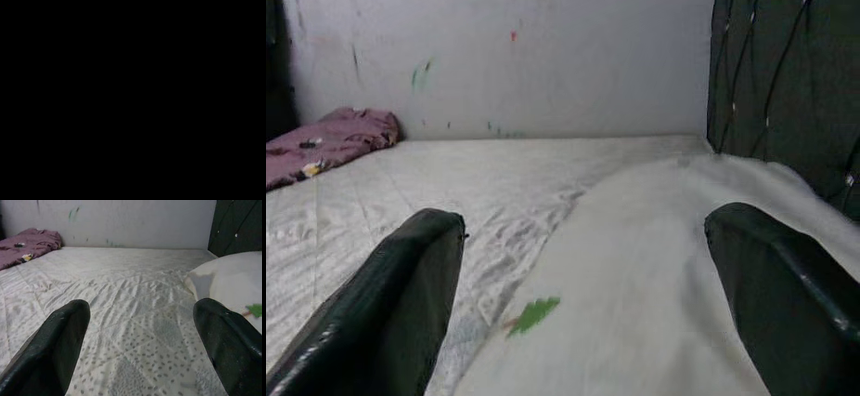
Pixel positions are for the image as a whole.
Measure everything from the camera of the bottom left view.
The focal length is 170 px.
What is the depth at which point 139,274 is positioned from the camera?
0.825 metres

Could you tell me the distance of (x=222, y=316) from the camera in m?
0.074

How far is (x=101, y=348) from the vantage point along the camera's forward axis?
374 mm

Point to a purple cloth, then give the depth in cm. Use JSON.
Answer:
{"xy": [28, 243], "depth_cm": 129.0}

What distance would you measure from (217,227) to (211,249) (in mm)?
148

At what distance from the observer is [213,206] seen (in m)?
1.212

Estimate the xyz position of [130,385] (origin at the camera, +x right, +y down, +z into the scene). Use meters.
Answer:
(-0.003, 0.157, 0.297)

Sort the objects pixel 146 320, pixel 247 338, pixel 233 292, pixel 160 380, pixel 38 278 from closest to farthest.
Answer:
pixel 247 338
pixel 160 380
pixel 233 292
pixel 146 320
pixel 38 278

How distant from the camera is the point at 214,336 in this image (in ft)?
0.259

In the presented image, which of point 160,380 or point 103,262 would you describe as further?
point 103,262

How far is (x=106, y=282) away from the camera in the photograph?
73.2cm

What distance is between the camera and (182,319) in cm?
48.9

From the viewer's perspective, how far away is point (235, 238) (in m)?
0.895

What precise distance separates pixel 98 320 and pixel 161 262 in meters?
0.669

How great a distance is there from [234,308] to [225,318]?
0.983 feet

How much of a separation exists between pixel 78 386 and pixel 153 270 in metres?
0.698

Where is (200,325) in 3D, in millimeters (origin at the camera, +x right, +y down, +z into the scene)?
(39, 16, 93)

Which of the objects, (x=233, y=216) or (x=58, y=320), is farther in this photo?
(x=233, y=216)
